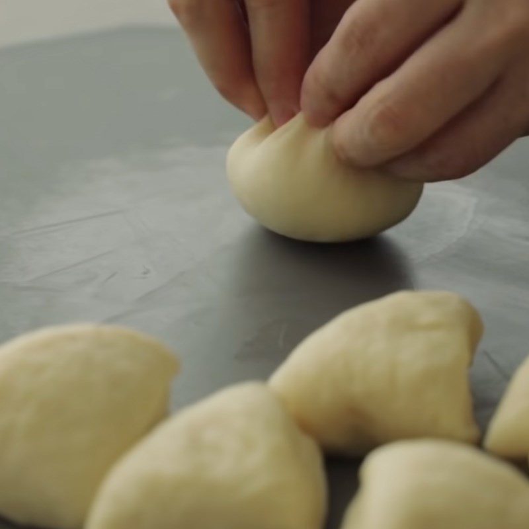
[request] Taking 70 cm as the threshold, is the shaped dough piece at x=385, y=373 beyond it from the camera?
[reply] No.
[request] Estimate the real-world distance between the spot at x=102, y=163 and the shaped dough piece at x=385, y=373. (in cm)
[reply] 24.7 cm.
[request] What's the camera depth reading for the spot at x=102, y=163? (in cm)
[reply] 65.9 cm.
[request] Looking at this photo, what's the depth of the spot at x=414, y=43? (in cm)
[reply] 52.9 cm.
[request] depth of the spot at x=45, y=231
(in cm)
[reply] 59.6 cm.
